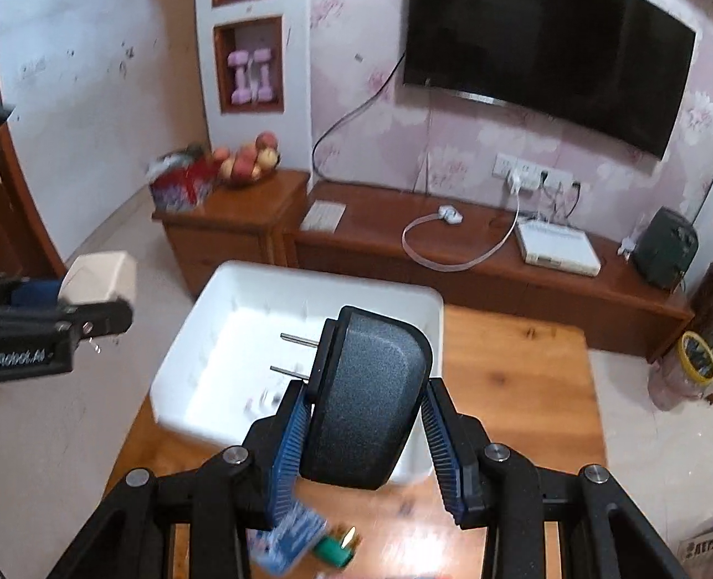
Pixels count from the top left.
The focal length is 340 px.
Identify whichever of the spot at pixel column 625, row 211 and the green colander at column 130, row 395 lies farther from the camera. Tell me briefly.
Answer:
There isn't a green colander in this view.
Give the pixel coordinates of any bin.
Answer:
column 417, row 307
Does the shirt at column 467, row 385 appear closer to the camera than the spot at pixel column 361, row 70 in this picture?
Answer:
I can't find the shirt in this picture.
